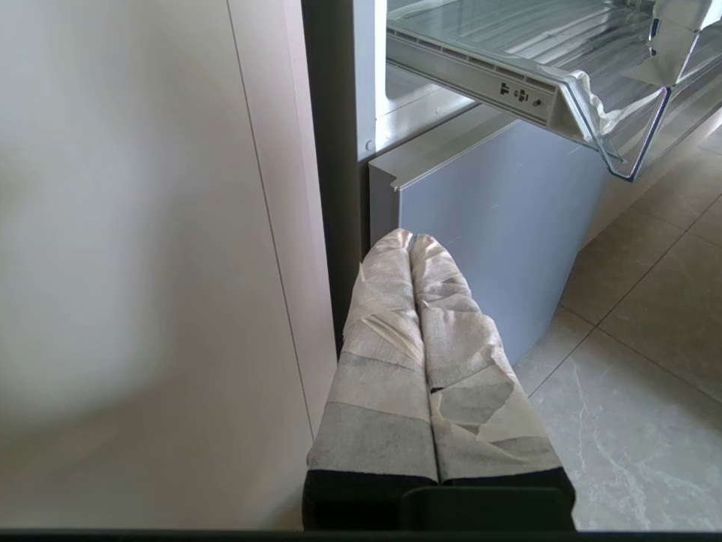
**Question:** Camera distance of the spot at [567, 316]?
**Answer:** Looks like 52.8in.

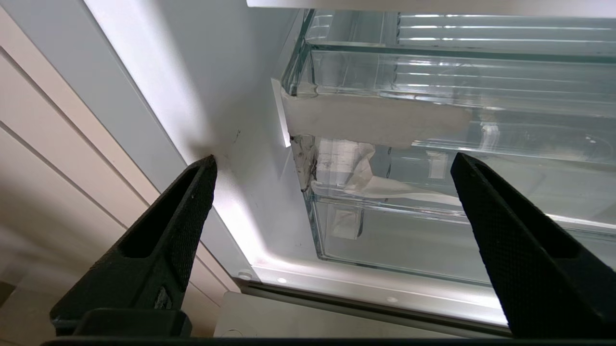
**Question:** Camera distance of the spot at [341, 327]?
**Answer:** Looks like 9.4in.

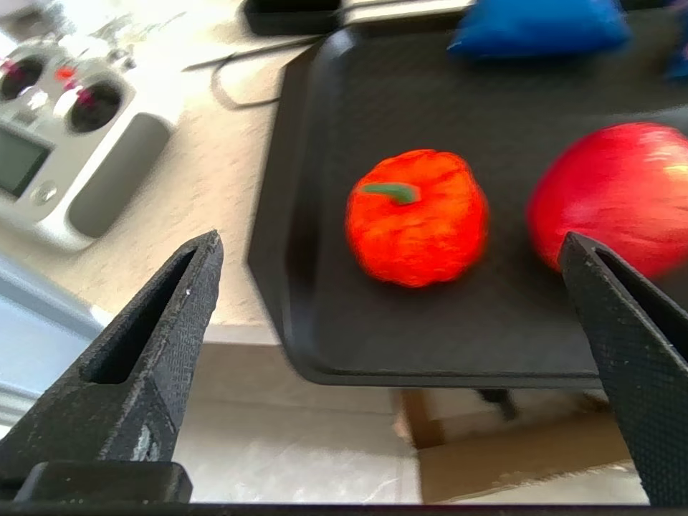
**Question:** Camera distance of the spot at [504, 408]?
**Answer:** Looks like 39.9in.

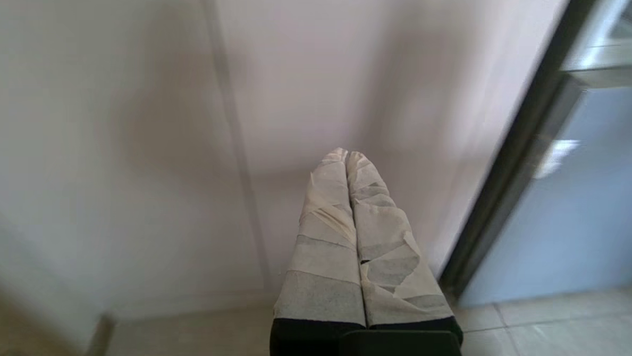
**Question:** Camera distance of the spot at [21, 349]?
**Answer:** Looks like 27.0in.

